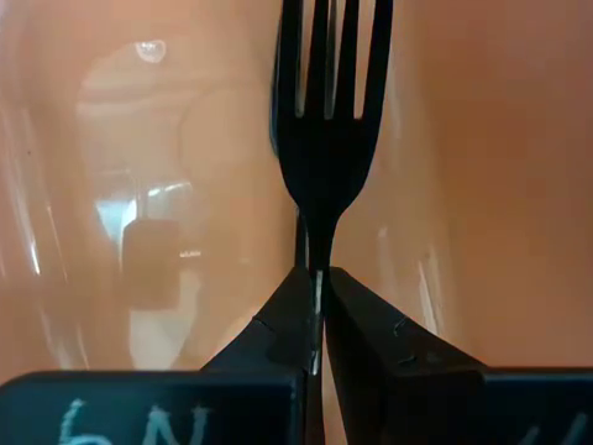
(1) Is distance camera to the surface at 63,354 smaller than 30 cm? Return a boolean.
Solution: True
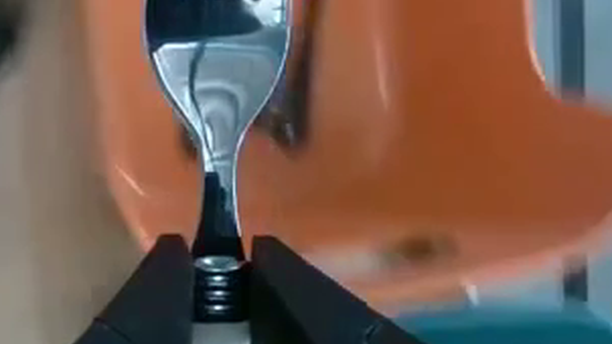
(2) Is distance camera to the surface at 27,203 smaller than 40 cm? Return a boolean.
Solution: True
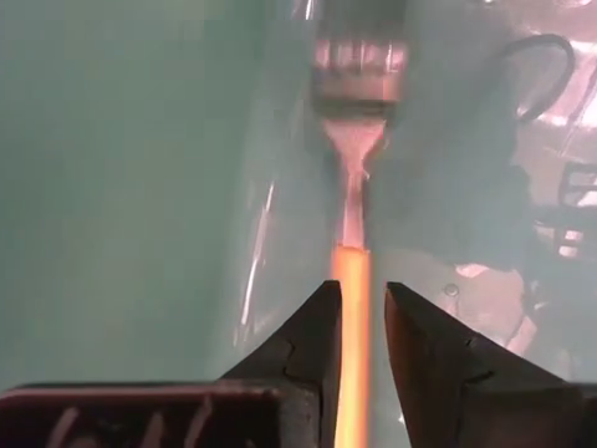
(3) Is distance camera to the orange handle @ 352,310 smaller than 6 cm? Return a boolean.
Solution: False
